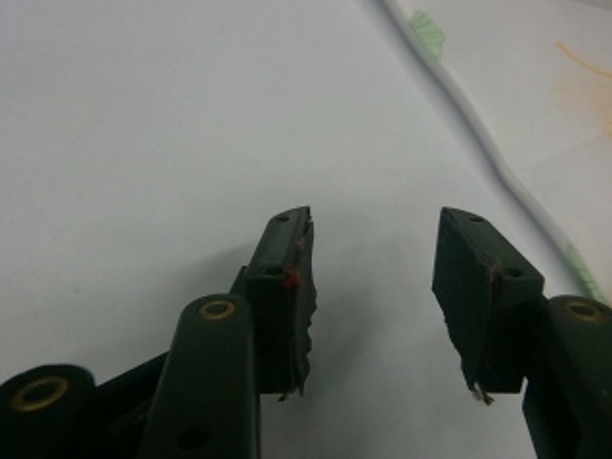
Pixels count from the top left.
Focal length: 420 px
<question>How far do you reckon the spot at <534, 222> is from the spot at <106, 435>? Use m.</question>
<answer>approximately 0.151 m</answer>
<question>How far do you reckon the spot at <591, 169> is from the spot at <312, 109>? Use m.</question>
<answer>approximately 0.117 m</answer>
<question>How far do you reckon the spot at <280, 176> is from the spot at <85, 222>? Use m.</question>
<answer>approximately 0.065 m</answer>
<question>How far away from the viewer does the spot at <106, 435> sit? Use m.</question>
<answer>approximately 0.063 m</answer>
<question>Say the depth of the spot at <280, 176>. Use m.</question>
<answer>approximately 0.150 m</answer>
<question>Is the spot at <312, 109> nearer than 0.3 m to the camera or not?</question>
<answer>yes</answer>
